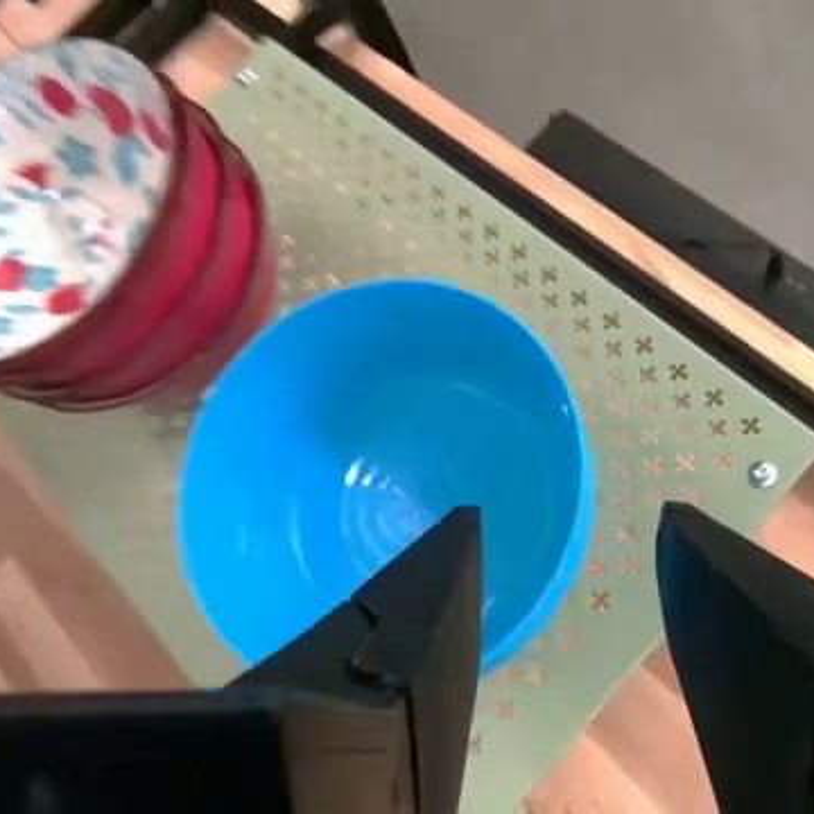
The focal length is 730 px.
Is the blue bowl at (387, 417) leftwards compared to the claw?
yes
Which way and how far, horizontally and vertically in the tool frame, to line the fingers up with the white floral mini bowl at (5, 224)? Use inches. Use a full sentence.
In the gripper's own frame, pointing the fingers straight at the white floral mini bowl at (5, 224) calls for a shift of 8.0 in to the left and 0.9 in up.
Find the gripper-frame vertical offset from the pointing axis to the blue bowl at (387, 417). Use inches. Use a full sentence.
In the end effector's frame, the vertical correction needed to align with the blue bowl at (387, 417) is 1.4 in down.
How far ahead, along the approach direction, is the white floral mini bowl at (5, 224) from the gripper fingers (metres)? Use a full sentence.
Measured along the approach axis, the fingertips are short of the white floral mini bowl at (5, 224) by 0.187 m.
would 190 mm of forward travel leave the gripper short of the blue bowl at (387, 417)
no
